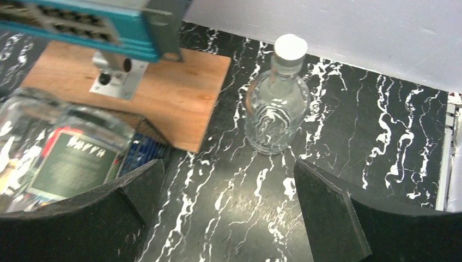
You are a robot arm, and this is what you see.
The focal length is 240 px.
Question: Tell me which way, left or right, the TCP should go for the wooden board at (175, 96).
Answer: left

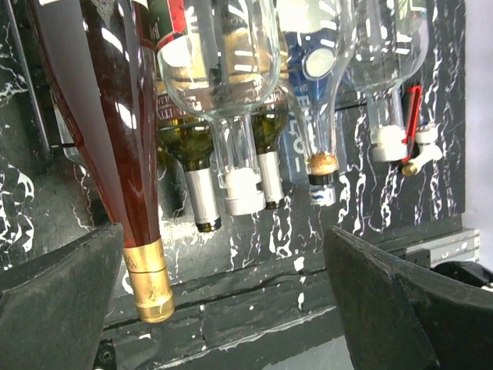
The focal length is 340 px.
Question: Tell me which way, left or right, the TCP should go for the wine bottle at (183, 130).
Answer: left

